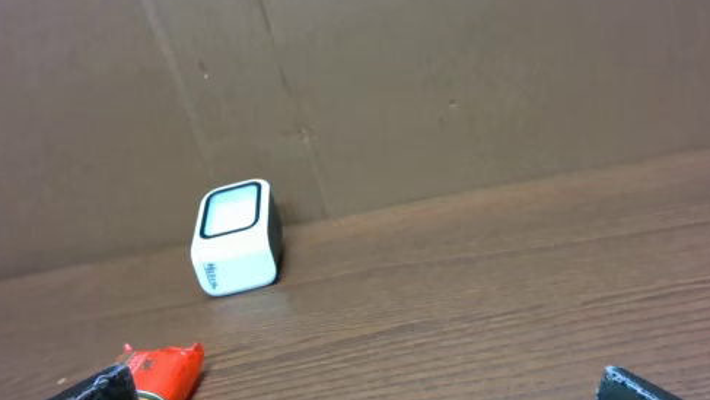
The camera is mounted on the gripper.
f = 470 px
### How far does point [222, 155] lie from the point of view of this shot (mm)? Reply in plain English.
From the lens, point [222, 155] is about 652 millimetres away.

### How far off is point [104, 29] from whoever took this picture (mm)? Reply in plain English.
The distance from the camera to point [104, 29] is 603 millimetres.

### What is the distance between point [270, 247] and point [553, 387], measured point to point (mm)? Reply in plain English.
The actual distance between point [270, 247] and point [553, 387] is close to 317 millimetres.

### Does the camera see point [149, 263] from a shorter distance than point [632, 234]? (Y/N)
N

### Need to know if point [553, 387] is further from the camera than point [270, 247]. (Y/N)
N

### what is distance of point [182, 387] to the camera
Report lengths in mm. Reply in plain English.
Seen from the camera, point [182, 387] lies at a depth of 378 millimetres.

